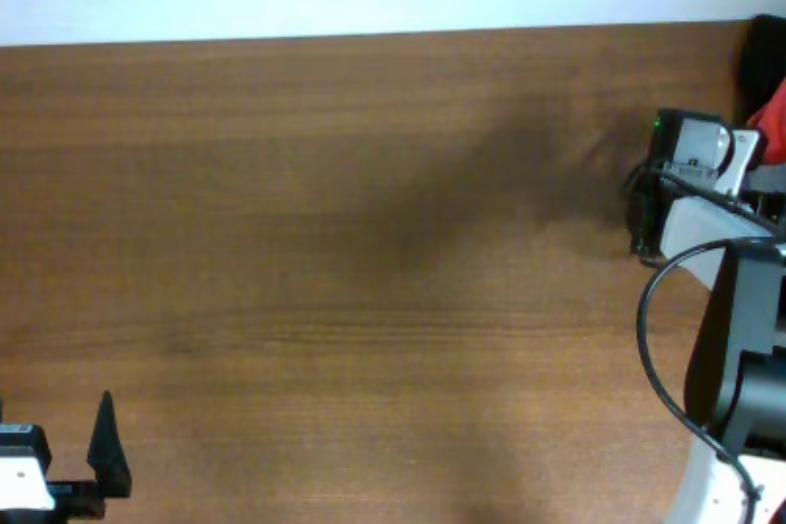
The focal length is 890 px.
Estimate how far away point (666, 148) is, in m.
0.842
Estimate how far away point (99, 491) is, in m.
0.738
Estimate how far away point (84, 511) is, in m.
0.722
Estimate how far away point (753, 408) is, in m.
0.562
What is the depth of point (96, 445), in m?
0.712
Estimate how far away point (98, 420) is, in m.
0.733
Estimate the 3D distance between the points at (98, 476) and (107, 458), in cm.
2.6
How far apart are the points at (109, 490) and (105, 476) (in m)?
0.028
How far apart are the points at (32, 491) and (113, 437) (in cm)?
8.7
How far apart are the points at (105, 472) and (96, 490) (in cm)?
3.1
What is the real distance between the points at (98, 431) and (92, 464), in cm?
3.1
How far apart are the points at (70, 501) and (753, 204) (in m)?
0.708
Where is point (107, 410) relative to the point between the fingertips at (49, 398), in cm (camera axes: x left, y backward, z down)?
-5.4, 1.5, 0.8
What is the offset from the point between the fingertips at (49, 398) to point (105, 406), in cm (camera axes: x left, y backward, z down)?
-5.3, 2.0, 0.4
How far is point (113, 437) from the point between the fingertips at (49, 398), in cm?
6.7
